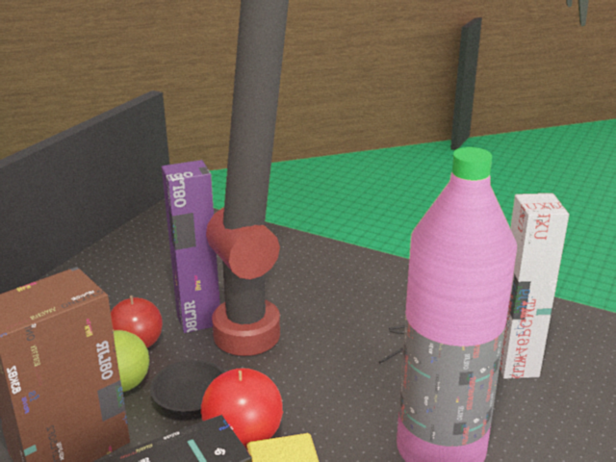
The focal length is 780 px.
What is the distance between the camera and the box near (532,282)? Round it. 80 centimetres.
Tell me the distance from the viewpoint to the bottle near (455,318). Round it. Somewhere near 64 centimetres.
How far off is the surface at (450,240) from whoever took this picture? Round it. About 62 centimetres.
